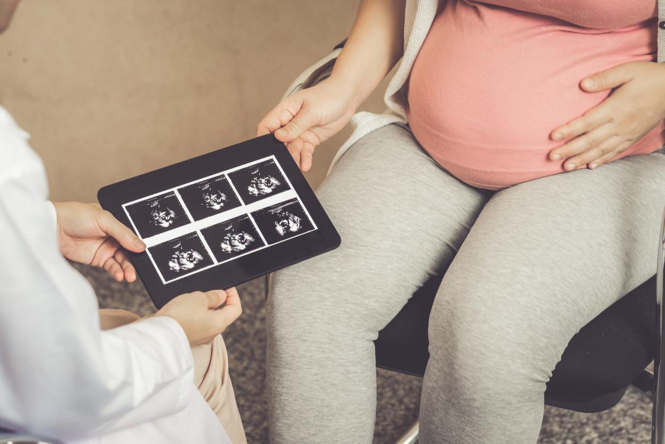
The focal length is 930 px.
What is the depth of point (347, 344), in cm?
111.9
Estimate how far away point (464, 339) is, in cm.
106.4
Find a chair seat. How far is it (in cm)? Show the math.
Location: (577, 364)
Opposite edges: (376, 340), (654, 354)
Span in the image = √((654 - 376)² + (354 - 340)²) = 278 px
True span ≈ 33.0 cm
Depth = focal length · true span / span in the image = 930 · 33.0 / 278 = 110.4 cm
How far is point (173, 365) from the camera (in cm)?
94.4
